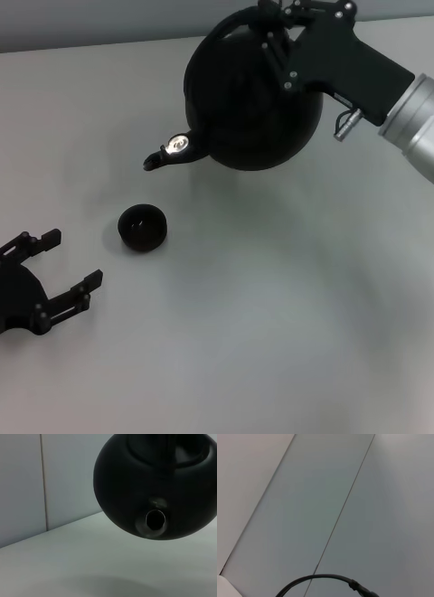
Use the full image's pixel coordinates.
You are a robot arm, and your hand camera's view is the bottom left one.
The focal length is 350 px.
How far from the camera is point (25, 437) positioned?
541mm

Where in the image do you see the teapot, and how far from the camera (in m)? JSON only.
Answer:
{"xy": [160, 482], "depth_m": 0.298}

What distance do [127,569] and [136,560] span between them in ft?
0.108

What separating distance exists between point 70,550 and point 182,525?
0.797 feet

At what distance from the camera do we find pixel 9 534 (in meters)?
0.546

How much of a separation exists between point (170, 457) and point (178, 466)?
10mm

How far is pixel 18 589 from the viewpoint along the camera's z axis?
391 mm

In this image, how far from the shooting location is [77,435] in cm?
63.6

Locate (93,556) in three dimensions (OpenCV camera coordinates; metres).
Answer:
(-0.021, 0.057, 0.486)

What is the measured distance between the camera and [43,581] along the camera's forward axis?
41.0 centimetres

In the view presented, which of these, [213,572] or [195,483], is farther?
[213,572]

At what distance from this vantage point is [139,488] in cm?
30.0

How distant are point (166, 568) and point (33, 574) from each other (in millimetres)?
166

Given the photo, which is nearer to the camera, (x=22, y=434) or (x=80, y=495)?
(x=22, y=434)

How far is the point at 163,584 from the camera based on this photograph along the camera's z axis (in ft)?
1.313

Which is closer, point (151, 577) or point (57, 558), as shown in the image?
point (151, 577)

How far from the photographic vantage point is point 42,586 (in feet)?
1.308

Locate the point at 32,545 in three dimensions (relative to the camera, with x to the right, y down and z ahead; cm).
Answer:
(-11.7, 4.7, 53.3)
